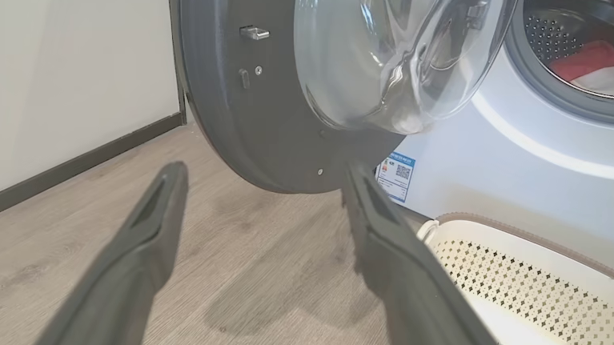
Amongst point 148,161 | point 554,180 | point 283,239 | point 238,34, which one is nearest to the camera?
point 238,34

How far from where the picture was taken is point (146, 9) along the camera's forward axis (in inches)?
34.00

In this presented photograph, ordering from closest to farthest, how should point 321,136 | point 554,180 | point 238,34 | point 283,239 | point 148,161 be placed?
1. point 238,34
2. point 321,136
3. point 554,180
4. point 283,239
5. point 148,161

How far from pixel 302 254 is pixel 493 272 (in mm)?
321

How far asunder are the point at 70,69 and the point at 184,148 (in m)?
0.359

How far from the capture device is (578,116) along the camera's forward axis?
1.936ft

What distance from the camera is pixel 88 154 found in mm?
911

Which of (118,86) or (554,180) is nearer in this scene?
(554,180)

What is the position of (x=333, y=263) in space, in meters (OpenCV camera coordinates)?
(0.047, 0.167, 0.752)

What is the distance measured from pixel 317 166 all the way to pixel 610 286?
0.448m

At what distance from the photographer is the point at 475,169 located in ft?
2.328

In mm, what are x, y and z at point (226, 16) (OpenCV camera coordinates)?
(-55, -107, 256)

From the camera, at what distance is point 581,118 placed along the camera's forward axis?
1.933ft

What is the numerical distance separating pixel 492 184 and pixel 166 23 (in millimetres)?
812

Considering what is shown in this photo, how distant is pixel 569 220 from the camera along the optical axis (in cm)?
66.0

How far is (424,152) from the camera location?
0.752 meters

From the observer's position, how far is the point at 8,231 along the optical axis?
77.1 cm

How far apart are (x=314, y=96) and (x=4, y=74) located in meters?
0.669

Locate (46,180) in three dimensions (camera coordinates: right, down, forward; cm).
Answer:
(-59.0, 2.1, 84.6)

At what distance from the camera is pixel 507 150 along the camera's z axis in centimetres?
65.9

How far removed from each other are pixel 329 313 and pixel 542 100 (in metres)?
0.467

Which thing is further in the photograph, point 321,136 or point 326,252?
point 326,252
